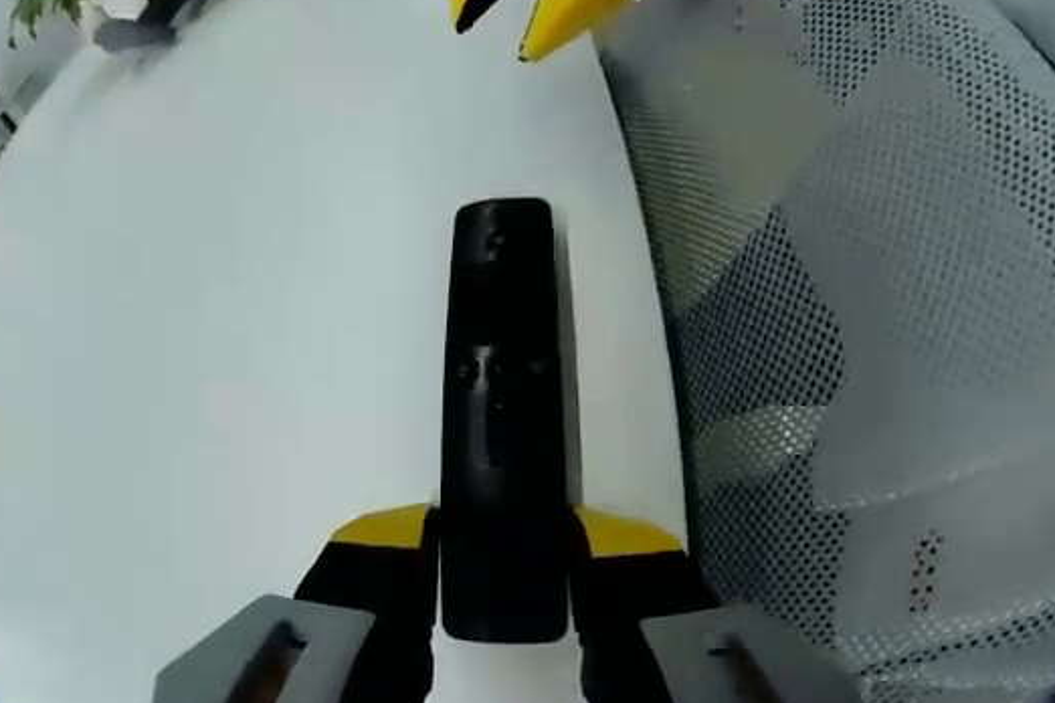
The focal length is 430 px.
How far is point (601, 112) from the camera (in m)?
0.204
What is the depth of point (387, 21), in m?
0.262
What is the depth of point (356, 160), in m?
0.194
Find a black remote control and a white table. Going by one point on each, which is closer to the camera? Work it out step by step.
Black remote control: at (502, 413), depth: about 12.0 cm
White table: at (209, 322), depth: about 15.7 cm
Compare the depths: 12.0 < 15.7
Answer: black remote control
